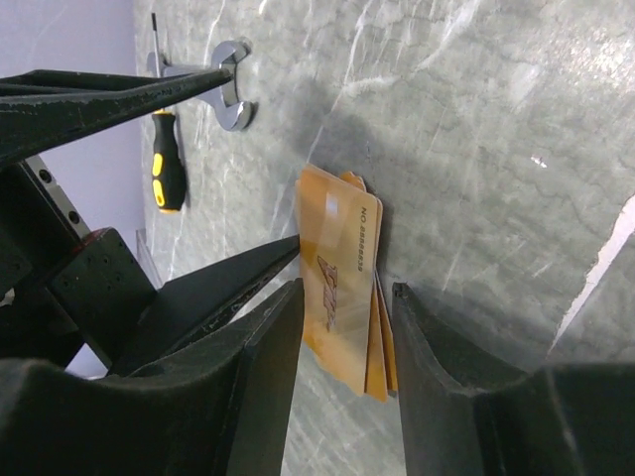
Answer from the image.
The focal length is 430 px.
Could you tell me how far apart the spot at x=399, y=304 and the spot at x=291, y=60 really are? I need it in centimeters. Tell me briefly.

The estimated distance from the spot at x=291, y=60 to the spot at x=399, y=304 is 12.9 cm.

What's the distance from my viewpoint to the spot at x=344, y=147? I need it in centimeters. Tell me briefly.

The camera sees the spot at x=344, y=147 at a depth of 16.8 cm.

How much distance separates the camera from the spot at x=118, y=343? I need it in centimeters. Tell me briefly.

The distance between the lens and the spot at x=118, y=343 is 18.9 cm.

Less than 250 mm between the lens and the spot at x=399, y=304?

Yes.

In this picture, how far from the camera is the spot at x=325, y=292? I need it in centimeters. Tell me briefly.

The spot at x=325, y=292 has a depth from the camera of 18.9 cm.

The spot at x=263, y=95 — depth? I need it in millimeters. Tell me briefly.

From the viewpoint of this photo, the spot at x=263, y=95 is 224 mm away.

